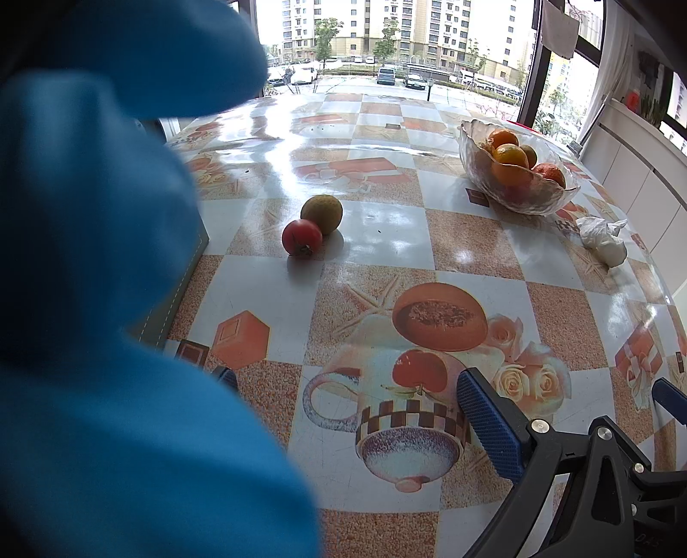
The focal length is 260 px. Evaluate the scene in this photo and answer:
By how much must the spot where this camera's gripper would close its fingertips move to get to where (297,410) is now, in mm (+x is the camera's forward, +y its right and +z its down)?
(-25, -21, 16)

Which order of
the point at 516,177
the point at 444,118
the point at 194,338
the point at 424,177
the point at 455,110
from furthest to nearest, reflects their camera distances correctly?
the point at 455,110
the point at 444,118
the point at 424,177
the point at 516,177
the point at 194,338

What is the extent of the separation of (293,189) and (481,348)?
0.18 m

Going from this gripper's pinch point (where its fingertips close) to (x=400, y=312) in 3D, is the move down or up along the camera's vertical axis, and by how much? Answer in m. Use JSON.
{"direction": "up", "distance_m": 0.025}

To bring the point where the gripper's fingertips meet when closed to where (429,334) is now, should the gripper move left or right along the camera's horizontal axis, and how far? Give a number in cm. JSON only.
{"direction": "right", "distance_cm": 4.2}

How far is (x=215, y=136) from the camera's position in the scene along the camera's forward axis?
29.8 cm

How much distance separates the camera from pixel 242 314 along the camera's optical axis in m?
0.13

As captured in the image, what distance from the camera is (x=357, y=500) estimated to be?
8.3 centimetres

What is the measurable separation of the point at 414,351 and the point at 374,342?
0.066ft

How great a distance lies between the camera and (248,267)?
0.15 m

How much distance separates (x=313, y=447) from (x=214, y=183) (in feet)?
0.76

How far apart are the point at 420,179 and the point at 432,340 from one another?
154 mm

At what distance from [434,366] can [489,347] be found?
34 mm

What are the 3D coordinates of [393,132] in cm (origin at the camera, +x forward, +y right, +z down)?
(28.3, 6.0, -20.1)

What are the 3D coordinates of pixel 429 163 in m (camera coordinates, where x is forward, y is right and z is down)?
(0.233, 0.083, -0.131)

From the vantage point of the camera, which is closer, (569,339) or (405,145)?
(569,339)

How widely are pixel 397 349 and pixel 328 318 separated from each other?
0.123ft

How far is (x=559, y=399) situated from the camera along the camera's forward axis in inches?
3.95

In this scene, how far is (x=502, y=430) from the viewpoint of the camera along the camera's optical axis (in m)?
0.07

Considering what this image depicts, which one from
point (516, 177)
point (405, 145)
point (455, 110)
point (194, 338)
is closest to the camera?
point (194, 338)

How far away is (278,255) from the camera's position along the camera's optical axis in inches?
6.19

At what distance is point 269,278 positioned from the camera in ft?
0.48

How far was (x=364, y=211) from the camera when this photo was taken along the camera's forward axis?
0.597 ft

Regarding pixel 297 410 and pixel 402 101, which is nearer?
pixel 297 410

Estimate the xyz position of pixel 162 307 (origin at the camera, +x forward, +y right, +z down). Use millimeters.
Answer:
(114, -96, 7)

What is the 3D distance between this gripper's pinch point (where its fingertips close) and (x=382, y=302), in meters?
0.04

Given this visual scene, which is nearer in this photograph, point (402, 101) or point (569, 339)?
point (569, 339)
